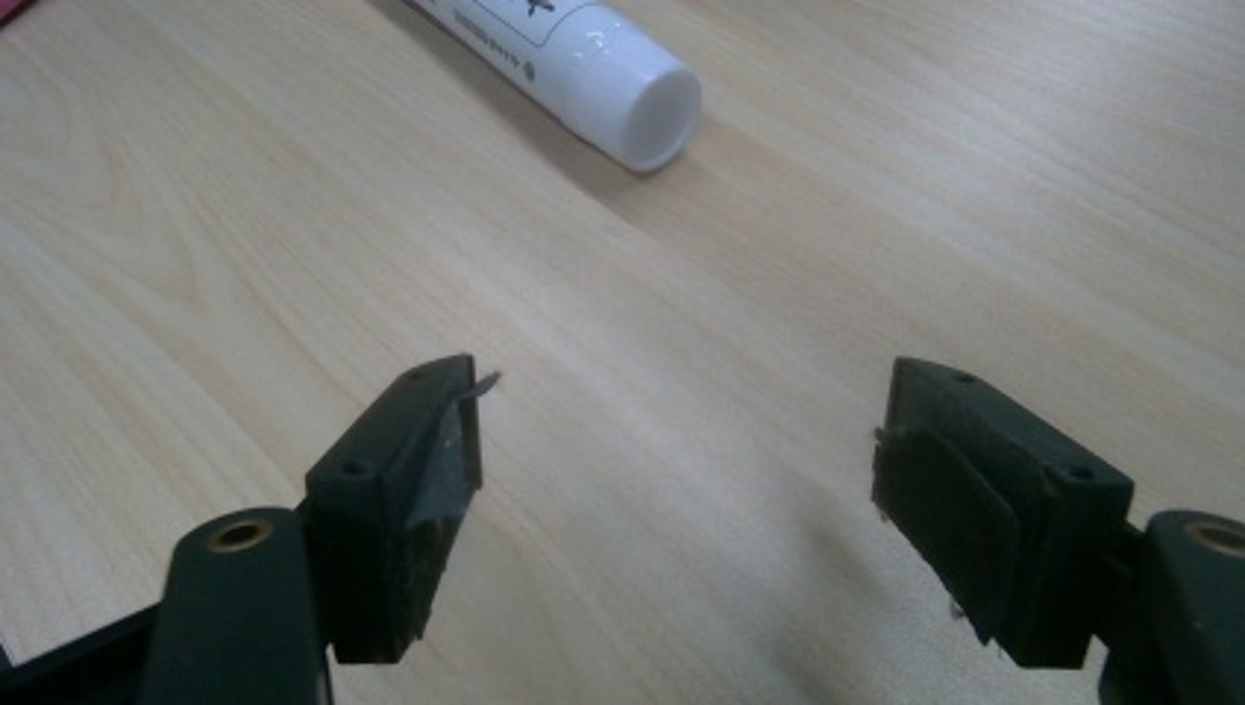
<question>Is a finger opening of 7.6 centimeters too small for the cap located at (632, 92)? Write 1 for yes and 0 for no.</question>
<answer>0</answer>
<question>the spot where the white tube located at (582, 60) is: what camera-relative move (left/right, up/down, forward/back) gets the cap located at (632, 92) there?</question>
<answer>Left: 1.2 centimeters, then up: 1.0 centimeters, then forward: 0.4 centimeters</answer>
